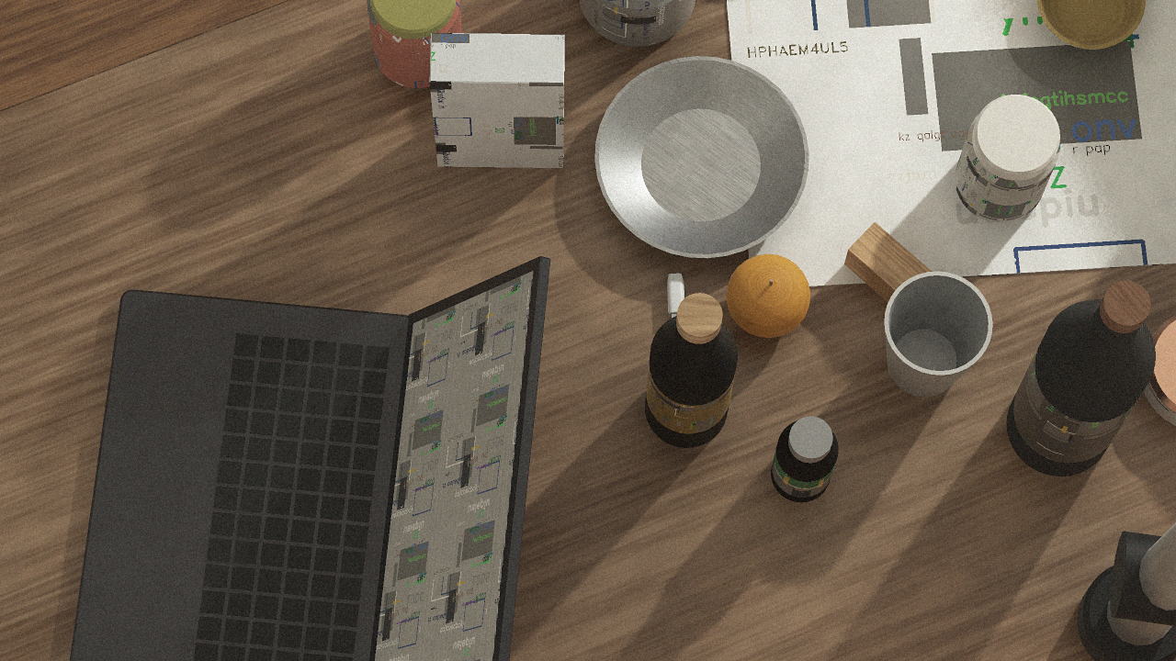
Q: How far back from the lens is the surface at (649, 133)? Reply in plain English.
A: 2.49 meters or so.
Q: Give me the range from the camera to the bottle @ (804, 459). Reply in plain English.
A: About 2.32 meters.
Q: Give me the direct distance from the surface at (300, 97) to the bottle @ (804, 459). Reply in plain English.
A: Around 0.48 meters.
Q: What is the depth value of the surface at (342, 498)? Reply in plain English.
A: Looks like 2.40 meters.
